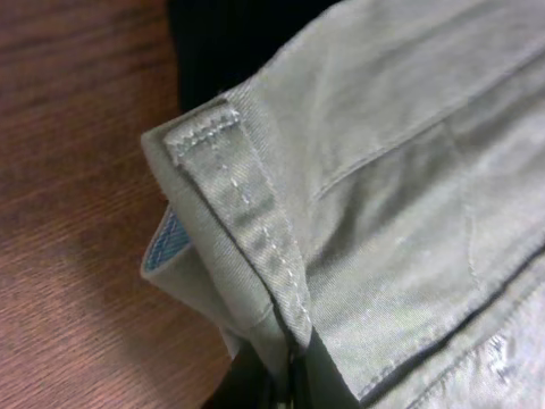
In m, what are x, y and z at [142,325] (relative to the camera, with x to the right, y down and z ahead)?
(-0.045, 0.042, 0.129)

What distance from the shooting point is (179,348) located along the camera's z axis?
13.7 cm

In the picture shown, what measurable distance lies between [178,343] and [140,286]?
27mm

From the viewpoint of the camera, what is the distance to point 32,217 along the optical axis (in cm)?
10.9

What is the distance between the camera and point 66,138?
4.35 inches

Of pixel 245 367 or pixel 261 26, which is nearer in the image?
pixel 245 367

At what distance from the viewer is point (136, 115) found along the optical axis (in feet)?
0.389

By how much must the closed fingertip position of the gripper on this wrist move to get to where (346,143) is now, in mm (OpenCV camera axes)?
(21, -54, 22)

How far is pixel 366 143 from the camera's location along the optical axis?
0.391 ft

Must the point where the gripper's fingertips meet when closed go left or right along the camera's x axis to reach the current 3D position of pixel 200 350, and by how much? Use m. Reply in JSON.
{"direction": "left", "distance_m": 0.030}

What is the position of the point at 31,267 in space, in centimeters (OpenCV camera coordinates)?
(-7.2, 1.9, 11.1)

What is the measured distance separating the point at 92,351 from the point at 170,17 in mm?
111

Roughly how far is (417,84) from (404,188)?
36 mm

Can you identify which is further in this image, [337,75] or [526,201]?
[526,201]

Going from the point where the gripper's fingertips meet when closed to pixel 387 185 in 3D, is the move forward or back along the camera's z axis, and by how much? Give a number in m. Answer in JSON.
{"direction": "forward", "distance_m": 0.027}

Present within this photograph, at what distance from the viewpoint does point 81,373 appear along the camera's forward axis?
12.2cm

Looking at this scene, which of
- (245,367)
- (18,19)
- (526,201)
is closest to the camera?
(245,367)

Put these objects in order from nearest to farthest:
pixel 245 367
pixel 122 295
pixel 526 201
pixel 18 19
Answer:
pixel 245 367 < pixel 18 19 < pixel 122 295 < pixel 526 201

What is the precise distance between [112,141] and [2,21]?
0.133 ft

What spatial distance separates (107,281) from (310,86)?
0.090 m

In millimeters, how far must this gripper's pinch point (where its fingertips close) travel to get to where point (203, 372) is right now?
64

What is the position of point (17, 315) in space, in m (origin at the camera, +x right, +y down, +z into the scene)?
(-0.076, 0.033, 0.111)

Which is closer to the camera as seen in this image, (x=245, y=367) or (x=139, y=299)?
(x=245, y=367)

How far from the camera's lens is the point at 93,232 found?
0.386 ft

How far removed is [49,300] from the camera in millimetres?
115

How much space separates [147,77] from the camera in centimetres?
11.8
